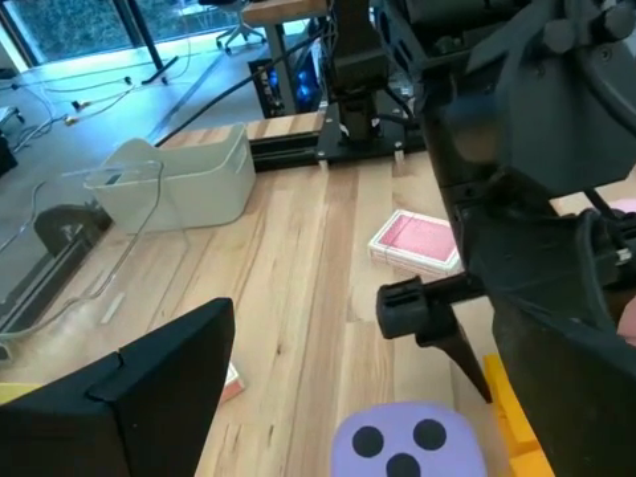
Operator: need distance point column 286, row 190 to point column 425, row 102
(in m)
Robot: Somewhere around 0.350 m.
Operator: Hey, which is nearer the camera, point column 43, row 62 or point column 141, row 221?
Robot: Point column 141, row 221 is closest.
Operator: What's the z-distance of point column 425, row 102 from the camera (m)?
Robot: I'd say 0.256 m.
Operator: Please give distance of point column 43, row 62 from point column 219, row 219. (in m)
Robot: About 5.509 m, straight-line.
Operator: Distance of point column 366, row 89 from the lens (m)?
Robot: About 0.558 m from the camera.
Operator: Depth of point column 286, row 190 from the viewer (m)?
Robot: Its depth is about 0.589 m.
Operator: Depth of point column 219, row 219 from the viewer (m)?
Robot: Close to 0.550 m.
